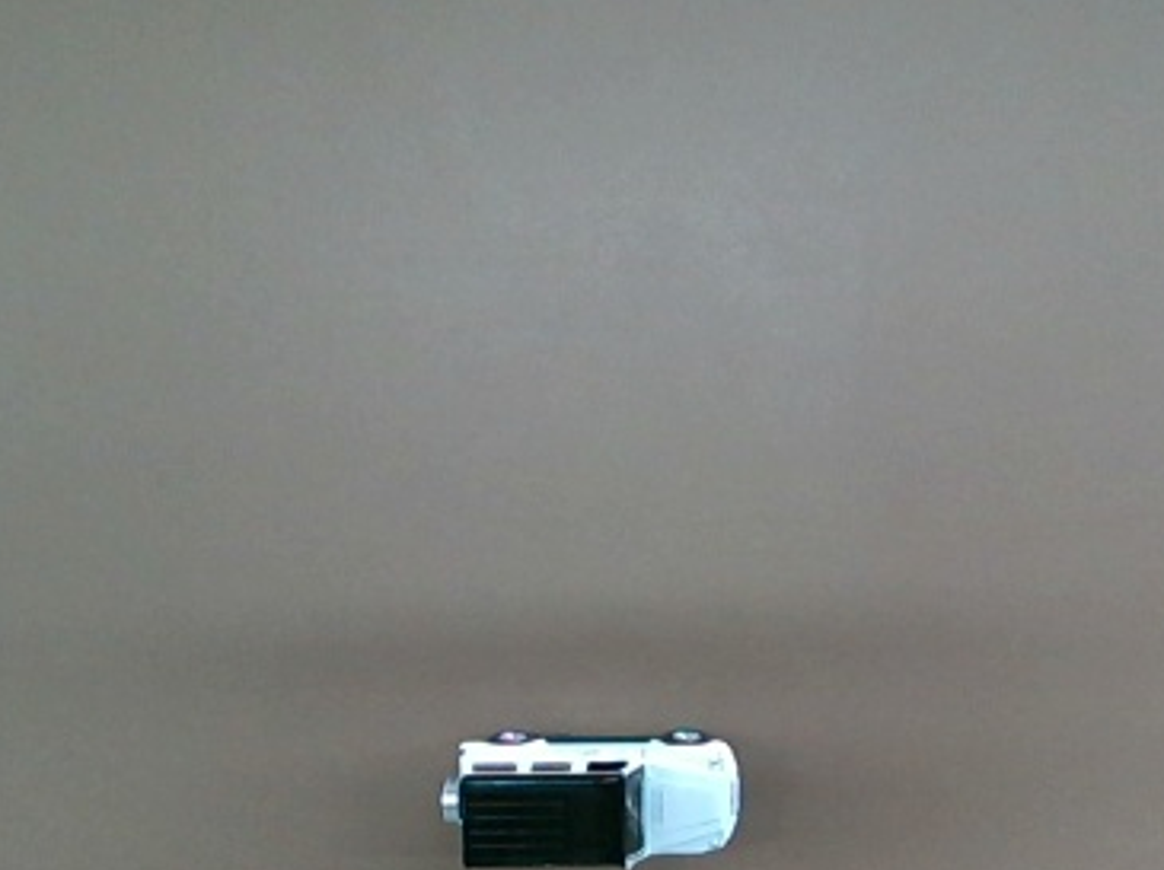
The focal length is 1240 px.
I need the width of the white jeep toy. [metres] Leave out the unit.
0.055

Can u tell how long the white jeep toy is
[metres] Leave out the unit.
0.131

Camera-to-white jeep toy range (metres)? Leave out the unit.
0.529

